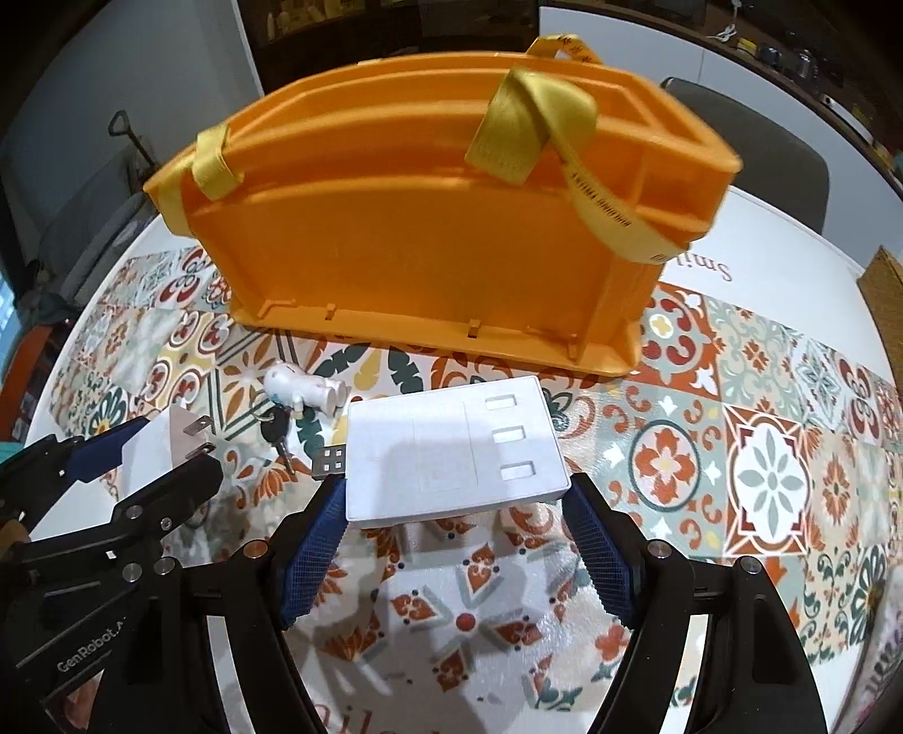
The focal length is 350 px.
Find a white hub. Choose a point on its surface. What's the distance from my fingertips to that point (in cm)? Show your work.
Where the fingertips would meet: pixel (459, 485), depth ≈ 12.9 cm
White hub: pixel (452, 452), depth ≈ 11.5 cm
Forward = object depth − fingertip depth = 11.5 − 12.9 = -1.4 cm
Right of the fingertips ≈ -0.3 cm
Down from the fingertips ≈ -1.6 cm
Straight-line distance = √(forward² + right² + down²) = √((-1.4)² + (-0.3)² + (-1.6)²) = 2.1 cm
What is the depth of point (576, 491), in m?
0.101
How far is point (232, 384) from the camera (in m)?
0.214
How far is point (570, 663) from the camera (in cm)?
12.5
